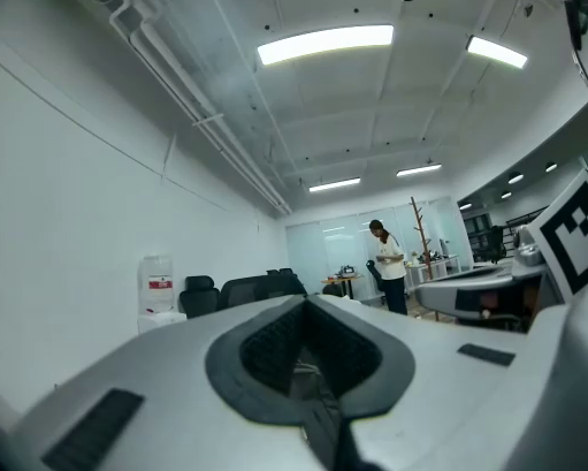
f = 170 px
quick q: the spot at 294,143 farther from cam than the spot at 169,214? Yes
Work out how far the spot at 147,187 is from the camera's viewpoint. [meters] Roughly 1.24 metres
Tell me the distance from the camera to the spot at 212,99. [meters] Roughly 1.92 metres
